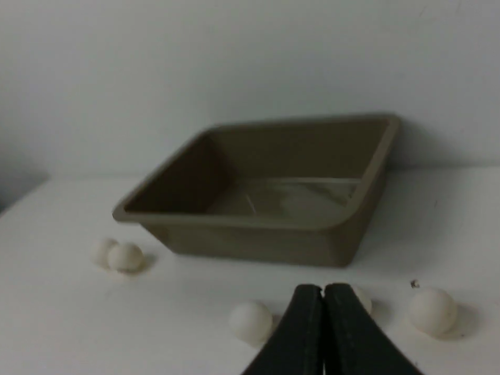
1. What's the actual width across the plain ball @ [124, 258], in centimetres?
~4 cm
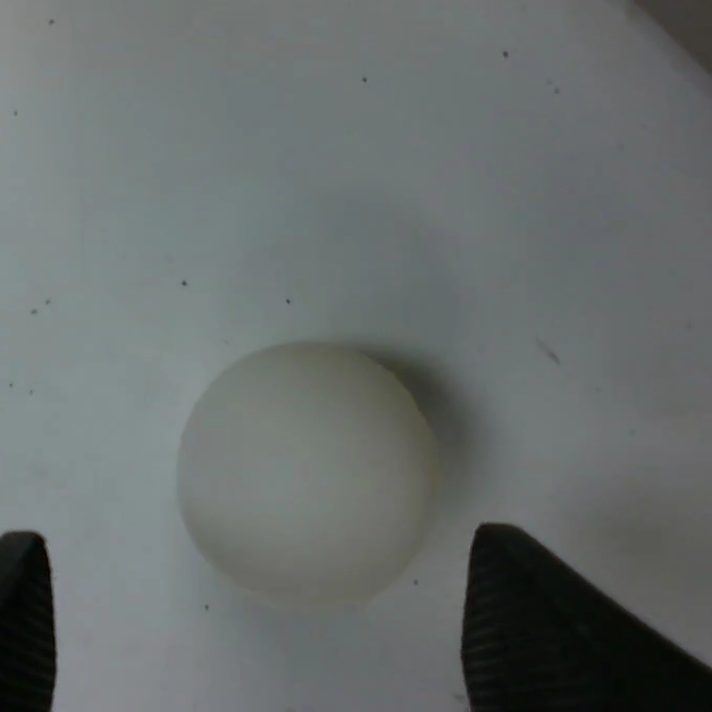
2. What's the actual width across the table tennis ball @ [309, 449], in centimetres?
~5 cm
